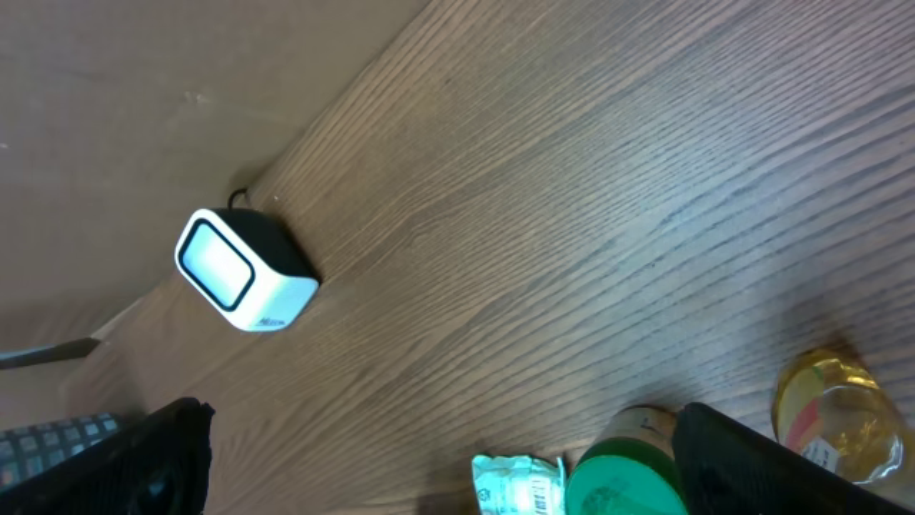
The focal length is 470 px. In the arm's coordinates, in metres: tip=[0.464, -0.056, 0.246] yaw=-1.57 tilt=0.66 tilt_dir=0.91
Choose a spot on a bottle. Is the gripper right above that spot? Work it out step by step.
Bottle: at (837, 419)
Where the gripper would land: (653, 296)
Offset right in the image: about 0.088 m
Offset up in the image: about -0.040 m
Image right, in the arm's axes = (cos(yaw), sin(yaw)) = (cos(-1.57), sin(-1.57)) = (0.001, -1.000)
Image up, in the arm's axes = (-sin(yaw), cos(yaw)) = (1.000, 0.001)
Move = offset right * image right + offset up * image up = 0.088 * (0.001, -1.000) + (-0.040) * (1.000, 0.001) = (-0.040, -0.088) m
New position = tip + move = (0.464, -0.056) + (-0.040, -0.088) = (0.424, -0.144) m
Distance to move = sqrt((-0.040)^2 + (-0.088)^2) = 0.097 m
Lined up (within 0.02 m)? 0.097 >= 0.02, so no
